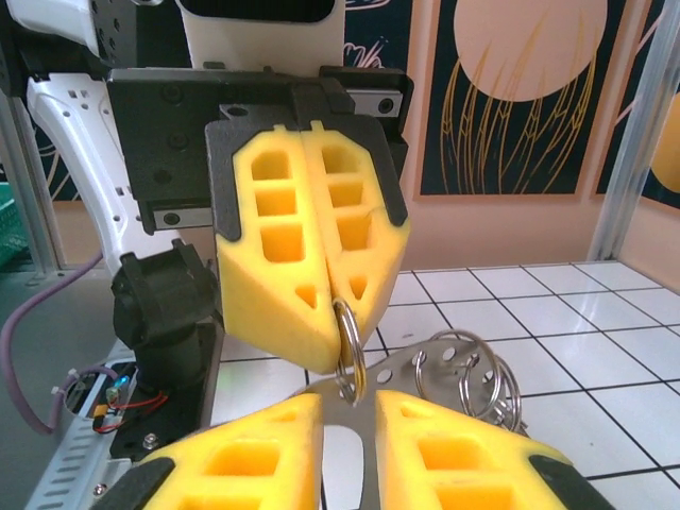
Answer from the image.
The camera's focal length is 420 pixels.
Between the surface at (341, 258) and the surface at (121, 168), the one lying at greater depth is the surface at (121, 168).
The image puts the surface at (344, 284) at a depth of ten centimetres.
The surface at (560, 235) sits eighty-two centimetres from the camera.
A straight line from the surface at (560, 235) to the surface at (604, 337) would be thirty-two centimetres long.
